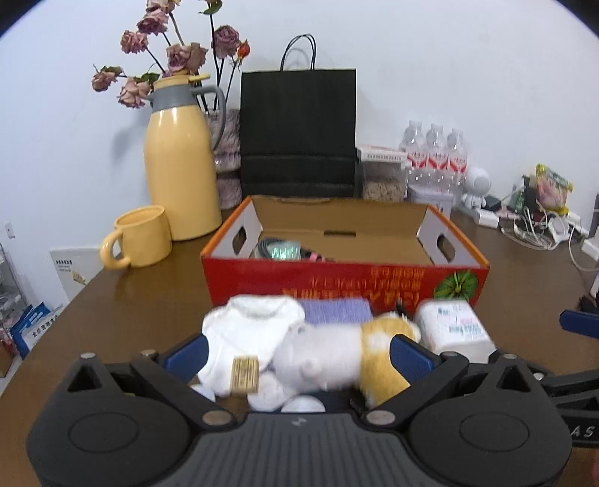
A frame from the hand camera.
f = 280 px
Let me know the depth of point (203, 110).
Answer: approximately 55.6 cm
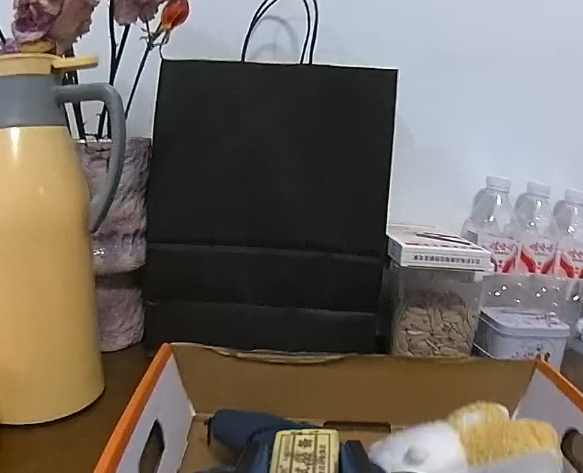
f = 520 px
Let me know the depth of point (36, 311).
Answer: approximately 37.9 cm
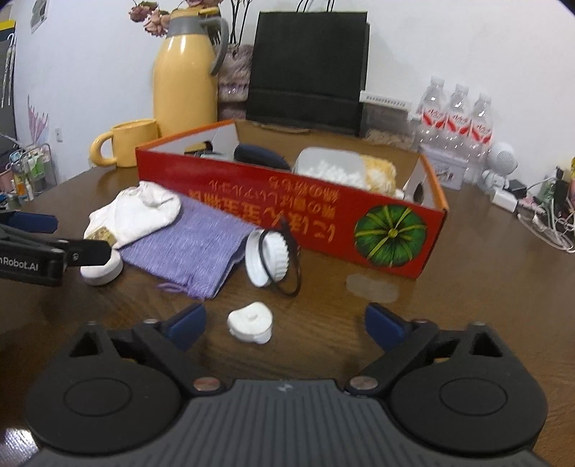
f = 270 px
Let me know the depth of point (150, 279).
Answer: approximately 19.5 cm
